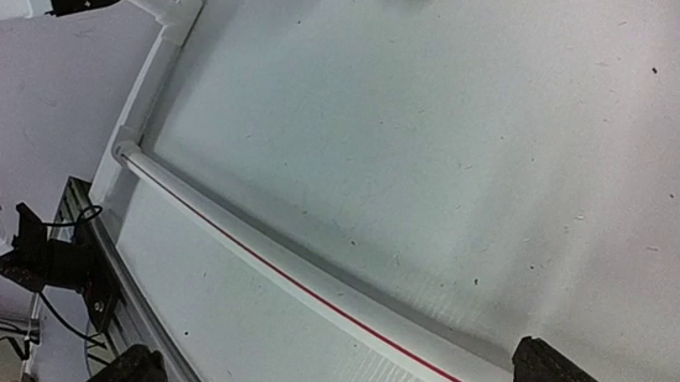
To push the white pipe at pixel x=461, y=375 off the nearer of the photo's left and right edges, which side of it do I poke, left or right?
left
If the white pipe at pixel x=461, y=375 slid straight toward the gripper, which way would it move across this image, left or right?
left
